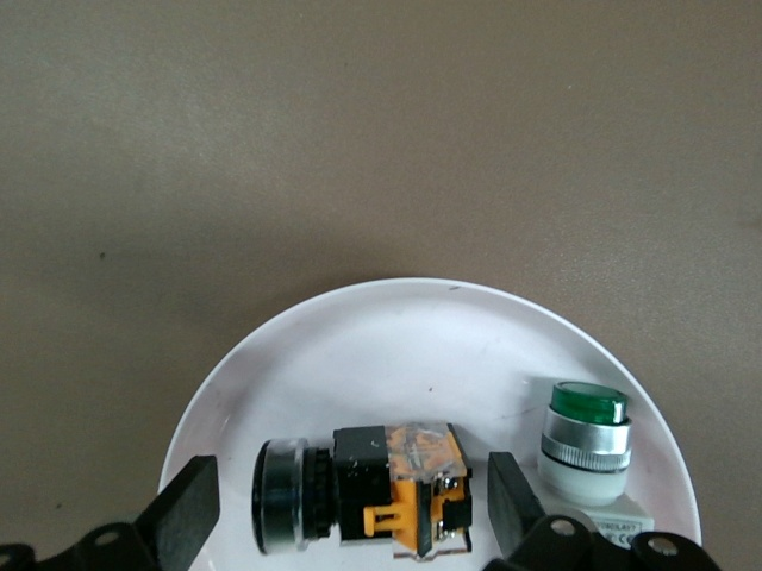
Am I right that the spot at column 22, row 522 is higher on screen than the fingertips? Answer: no
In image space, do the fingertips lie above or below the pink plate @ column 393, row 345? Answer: below
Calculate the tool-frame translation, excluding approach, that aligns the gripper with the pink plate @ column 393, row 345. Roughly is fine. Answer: 14 mm right, 41 mm up
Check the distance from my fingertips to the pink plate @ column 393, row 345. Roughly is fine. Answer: 45 mm
